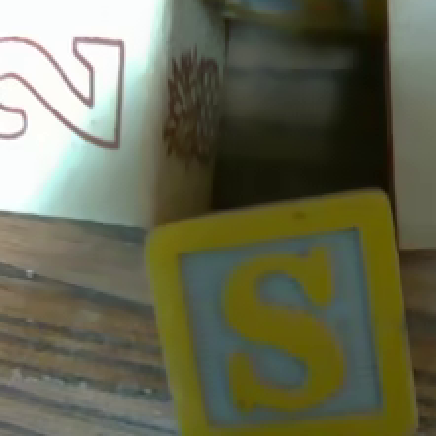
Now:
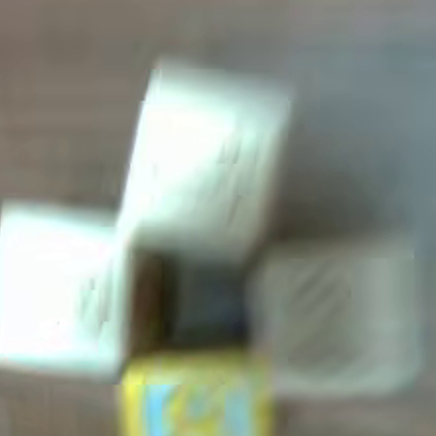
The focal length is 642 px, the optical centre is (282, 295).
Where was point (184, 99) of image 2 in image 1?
out of view
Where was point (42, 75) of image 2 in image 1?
out of view
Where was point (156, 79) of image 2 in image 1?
out of view
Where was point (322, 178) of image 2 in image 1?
out of view
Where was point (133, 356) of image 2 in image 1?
[161, 188]
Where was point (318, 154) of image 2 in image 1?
out of view
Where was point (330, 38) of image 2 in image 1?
out of view
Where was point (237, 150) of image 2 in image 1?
out of view
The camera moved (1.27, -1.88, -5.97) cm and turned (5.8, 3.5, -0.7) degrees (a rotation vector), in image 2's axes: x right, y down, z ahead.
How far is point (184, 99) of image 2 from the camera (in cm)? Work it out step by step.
In image 1: out of view, so can't triangulate
Depth by eye: about 13.1 cm
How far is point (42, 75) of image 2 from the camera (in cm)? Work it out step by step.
In image 1: out of view, so can't triangulate
Depth by eye: about 16.2 cm
